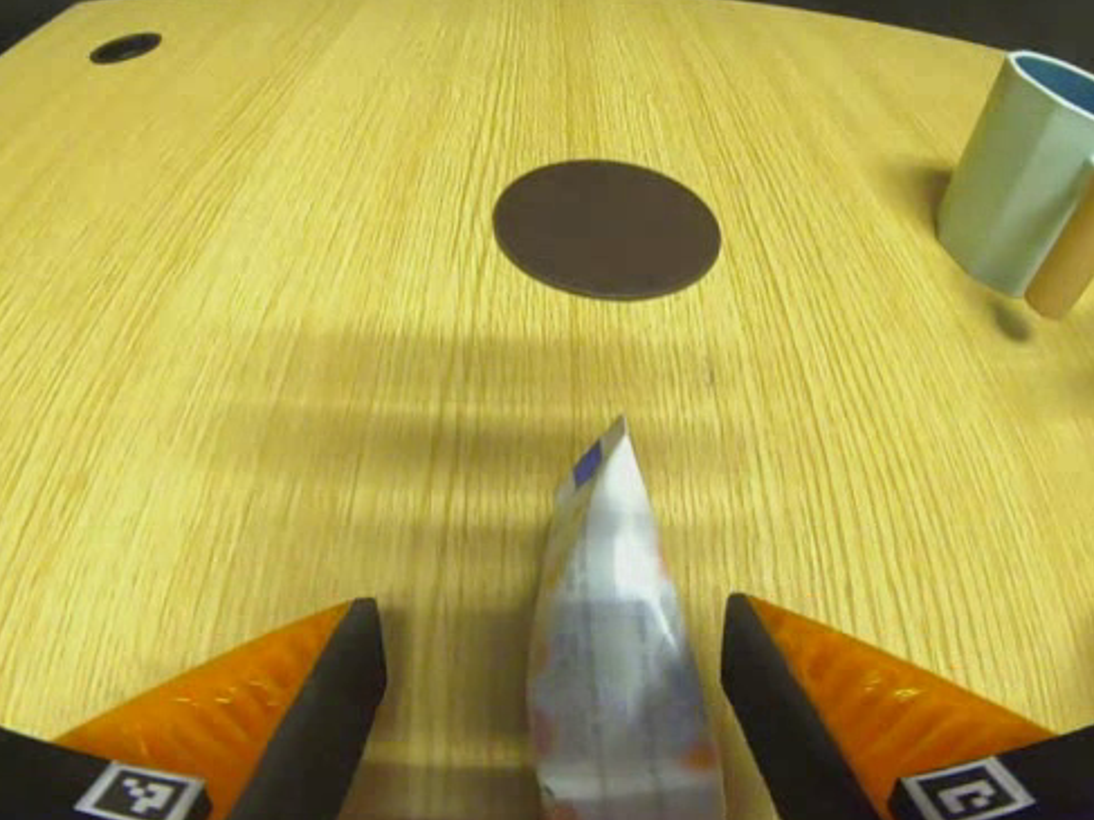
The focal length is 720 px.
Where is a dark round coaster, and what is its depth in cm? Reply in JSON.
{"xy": [609, 232], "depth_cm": 28.6}
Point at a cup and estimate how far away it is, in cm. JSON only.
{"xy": [1059, 115], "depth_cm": 22.2}
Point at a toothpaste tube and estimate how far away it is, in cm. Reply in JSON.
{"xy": [630, 789], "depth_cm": 10.6}
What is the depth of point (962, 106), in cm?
41.8
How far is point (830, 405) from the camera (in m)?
0.23
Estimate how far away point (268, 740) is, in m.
0.09
